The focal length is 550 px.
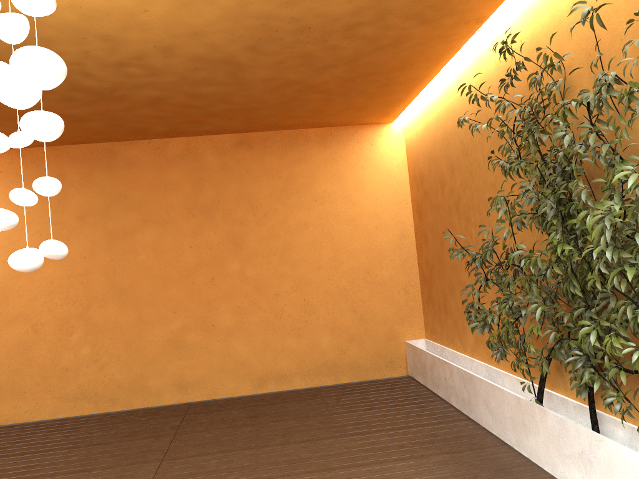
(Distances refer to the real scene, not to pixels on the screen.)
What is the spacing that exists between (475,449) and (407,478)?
2.15 ft

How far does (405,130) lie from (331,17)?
122 inches

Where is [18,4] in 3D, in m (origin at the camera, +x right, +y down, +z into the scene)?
(-0.91, -0.71, 1.67)

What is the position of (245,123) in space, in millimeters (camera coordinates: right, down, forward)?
(-807, -1263, 6036)

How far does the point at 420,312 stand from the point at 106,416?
367cm

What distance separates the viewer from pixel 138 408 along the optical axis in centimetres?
612

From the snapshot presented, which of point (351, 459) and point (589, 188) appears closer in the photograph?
point (589, 188)

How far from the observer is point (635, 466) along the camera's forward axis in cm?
254

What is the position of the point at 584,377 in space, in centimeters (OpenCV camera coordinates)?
(142, 74, 298)

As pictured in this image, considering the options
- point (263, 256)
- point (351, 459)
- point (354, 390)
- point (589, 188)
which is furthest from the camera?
point (263, 256)

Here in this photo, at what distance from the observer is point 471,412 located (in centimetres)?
457

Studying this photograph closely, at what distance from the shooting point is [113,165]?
6253 mm

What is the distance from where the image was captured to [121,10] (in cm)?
326

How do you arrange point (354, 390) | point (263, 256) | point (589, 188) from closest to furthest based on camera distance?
point (589, 188), point (354, 390), point (263, 256)

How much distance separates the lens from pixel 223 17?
347 centimetres

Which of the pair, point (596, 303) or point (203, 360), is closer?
point (596, 303)

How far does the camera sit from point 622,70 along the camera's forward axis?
2.75 meters

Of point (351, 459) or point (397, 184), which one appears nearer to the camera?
point (351, 459)

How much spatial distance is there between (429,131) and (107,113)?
3.18 meters

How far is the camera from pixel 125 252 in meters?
6.21

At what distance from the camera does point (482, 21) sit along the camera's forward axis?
154 inches

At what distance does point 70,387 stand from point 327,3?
4.93m

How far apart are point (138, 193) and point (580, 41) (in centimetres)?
477
